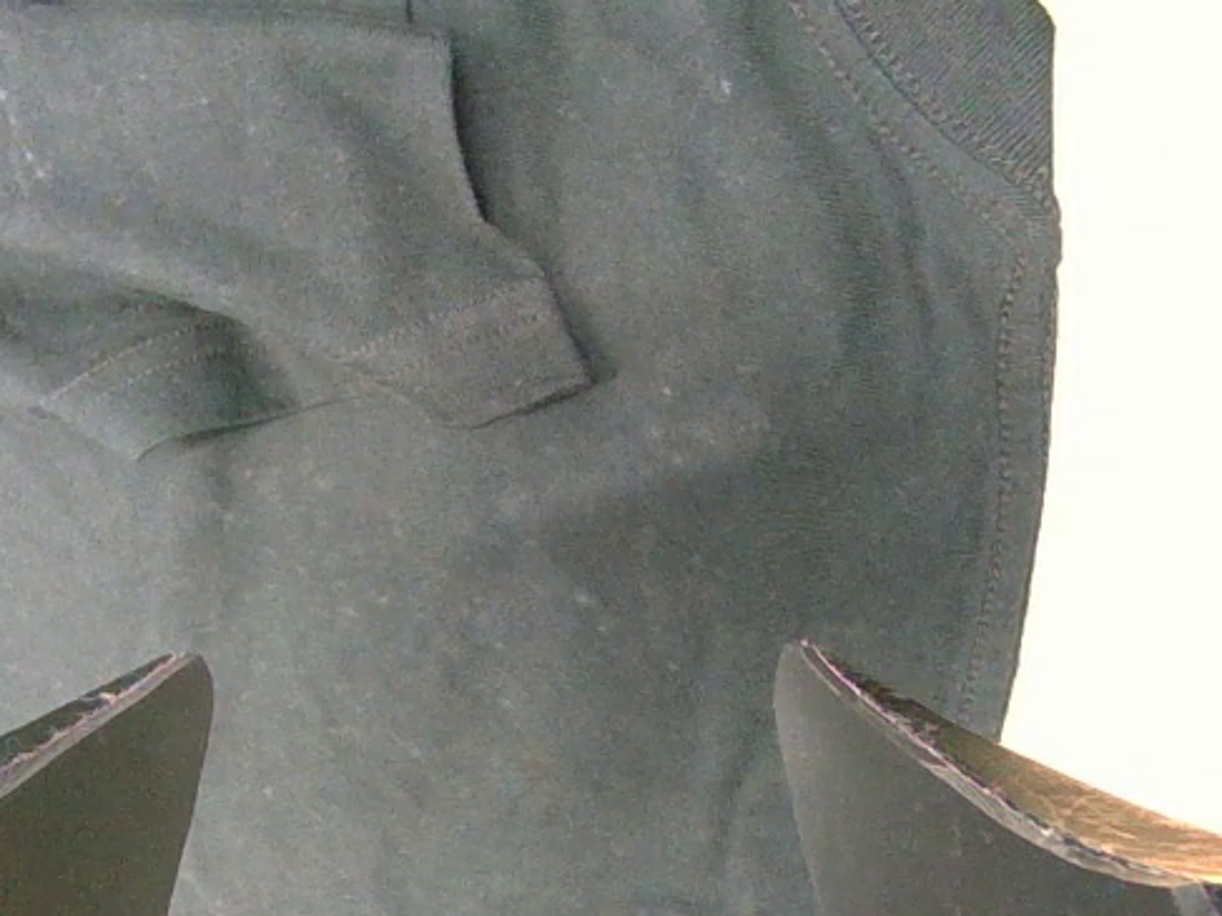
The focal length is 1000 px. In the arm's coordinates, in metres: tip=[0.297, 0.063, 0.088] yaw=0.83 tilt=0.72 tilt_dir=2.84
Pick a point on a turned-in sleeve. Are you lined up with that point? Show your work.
Turned-in sleeve: pixel (322, 312)
Where the gripper would land if lowered vertically: (599, 573)
Gap right in the image ≈ -0.059 m
Gap up in the image ≈ 0.052 m
Image right, in the arm's axes = (cos(yaw), sin(yaw)) = (cos(0.83), sin(0.83)) = (0.675, 0.738)
Image up, in the arm's axes = (-sin(yaw), cos(yaw)) = (-0.738, 0.675)
Move = gap right × image right + gap up × image up = -0.059 × (0.675, 0.738) + 0.052 × (-0.738, 0.675) = (-0.078, -0.008) m
New position = tip + move = (0.297, 0.063) + (-0.078, -0.008) = (0.219, 0.055) m
Distance to move = √((-0.078)² + (-0.008)²) = 0.078 m
Lined up (within 0.02 m)? 0.078 ≥ 0.02, so no
